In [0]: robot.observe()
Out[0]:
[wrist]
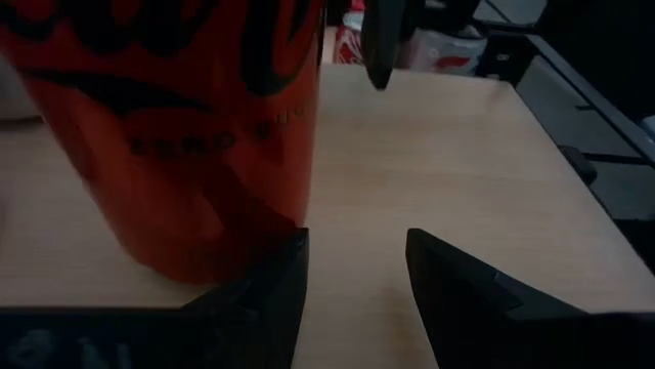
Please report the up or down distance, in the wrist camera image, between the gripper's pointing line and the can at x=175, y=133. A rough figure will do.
Nudge it 43 millimeters up.
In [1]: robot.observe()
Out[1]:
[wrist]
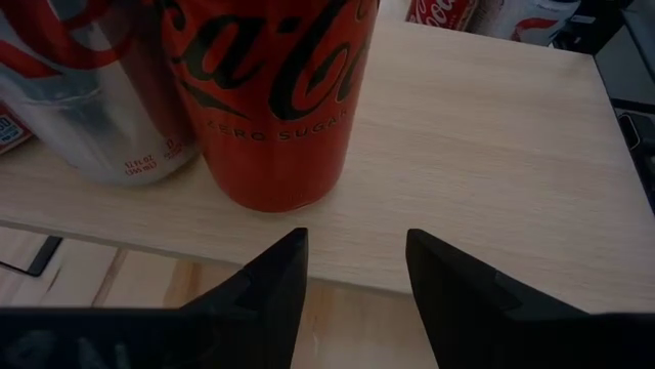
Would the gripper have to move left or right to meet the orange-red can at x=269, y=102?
Left, as far as I can tell.
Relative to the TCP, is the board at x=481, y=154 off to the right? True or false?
true
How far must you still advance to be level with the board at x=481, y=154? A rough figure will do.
It's 89 millimeters.
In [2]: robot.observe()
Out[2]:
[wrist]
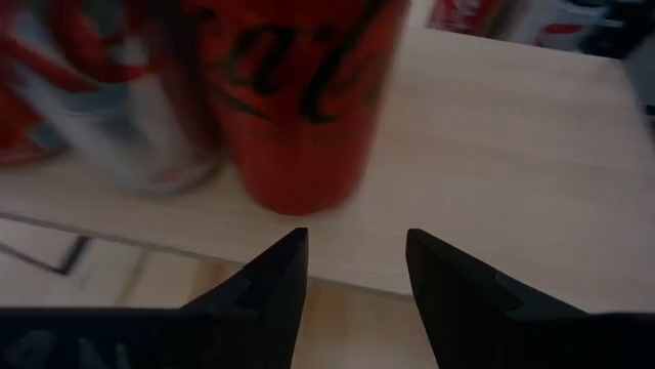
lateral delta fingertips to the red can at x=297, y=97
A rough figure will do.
Something like 19 millimeters to the left.
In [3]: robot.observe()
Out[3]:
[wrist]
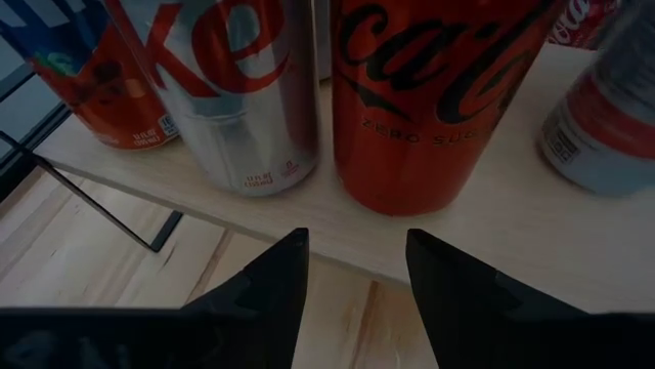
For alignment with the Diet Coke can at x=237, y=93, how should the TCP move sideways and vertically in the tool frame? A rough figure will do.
Correction is 41 millimeters to the left and 47 millimeters up.
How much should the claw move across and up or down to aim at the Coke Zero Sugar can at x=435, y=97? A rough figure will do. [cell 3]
Adjust 19 millimeters to the right and 47 millimeters up.
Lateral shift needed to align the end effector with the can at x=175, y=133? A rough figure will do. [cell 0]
Probably 42 millimeters to the left.
